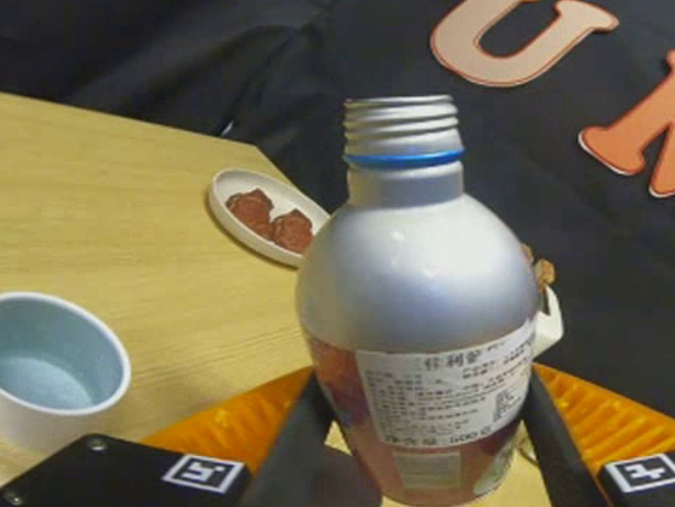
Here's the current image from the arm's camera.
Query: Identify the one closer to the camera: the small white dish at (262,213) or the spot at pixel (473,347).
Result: the spot at pixel (473,347)
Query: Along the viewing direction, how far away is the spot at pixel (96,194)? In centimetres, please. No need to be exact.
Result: 42 cm
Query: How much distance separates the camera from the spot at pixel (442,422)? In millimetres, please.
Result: 109 mm
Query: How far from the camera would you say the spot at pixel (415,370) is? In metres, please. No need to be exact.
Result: 0.10 m
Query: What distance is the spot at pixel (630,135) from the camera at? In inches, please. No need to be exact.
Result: 23 in
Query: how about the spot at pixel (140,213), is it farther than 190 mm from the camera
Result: yes
